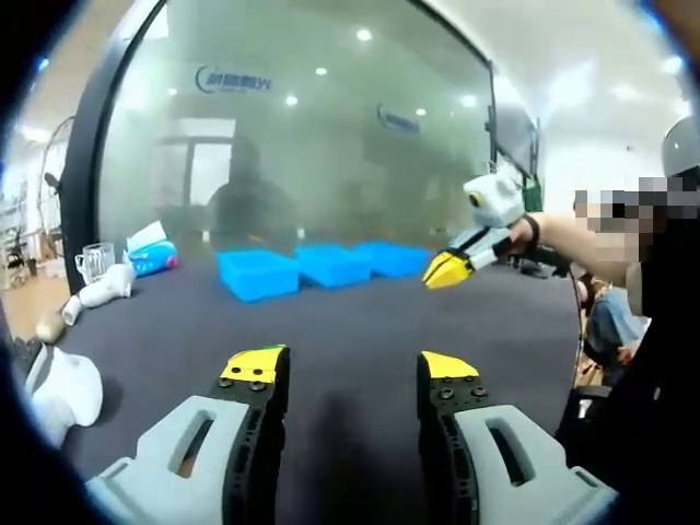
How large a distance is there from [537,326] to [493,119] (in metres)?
0.684

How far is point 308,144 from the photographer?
0.641 metres

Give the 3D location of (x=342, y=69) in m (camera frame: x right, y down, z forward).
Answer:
(-0.052, -0.672, 0.632)

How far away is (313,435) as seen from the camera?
0.429ft

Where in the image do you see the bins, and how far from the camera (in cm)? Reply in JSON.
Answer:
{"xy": [392, 261], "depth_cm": 55.0}

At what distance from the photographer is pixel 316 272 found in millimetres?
466

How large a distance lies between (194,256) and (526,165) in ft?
4.448

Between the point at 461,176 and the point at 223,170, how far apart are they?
109.3cm

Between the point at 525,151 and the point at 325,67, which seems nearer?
the point at 325,67

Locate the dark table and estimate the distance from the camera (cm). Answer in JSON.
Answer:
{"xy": [350, 317], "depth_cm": 34.3}

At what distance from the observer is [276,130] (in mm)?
576

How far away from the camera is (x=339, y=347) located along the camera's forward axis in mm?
262

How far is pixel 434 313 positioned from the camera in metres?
0.362

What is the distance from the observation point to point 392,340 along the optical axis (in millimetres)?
279

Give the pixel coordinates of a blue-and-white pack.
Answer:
(153, 254)

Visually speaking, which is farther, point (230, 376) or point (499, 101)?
point (499, 101)

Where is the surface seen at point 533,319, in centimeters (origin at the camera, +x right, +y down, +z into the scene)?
(30.6, 11.0, 30.7)

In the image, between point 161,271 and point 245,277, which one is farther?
point 161,271

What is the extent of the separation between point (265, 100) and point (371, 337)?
68.2 centimetres

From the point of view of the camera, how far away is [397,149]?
2.720ft
